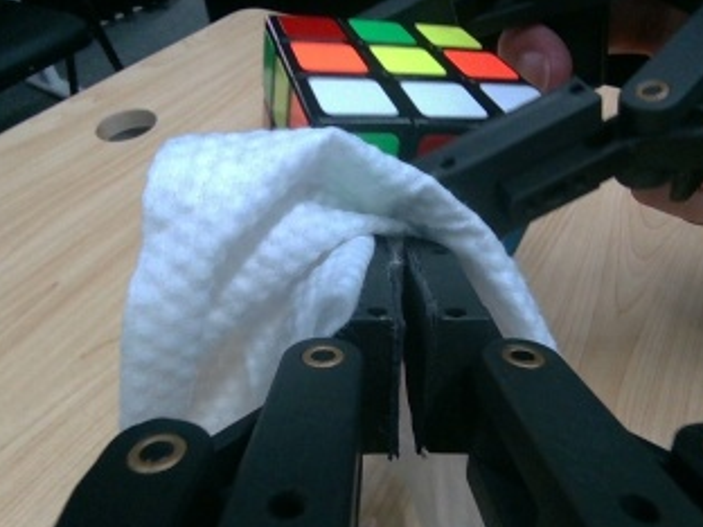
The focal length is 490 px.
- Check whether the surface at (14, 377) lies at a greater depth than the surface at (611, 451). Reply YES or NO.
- YES.
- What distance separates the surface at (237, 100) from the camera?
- 16.7 inches.
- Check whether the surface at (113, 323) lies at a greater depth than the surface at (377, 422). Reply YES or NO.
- YES.
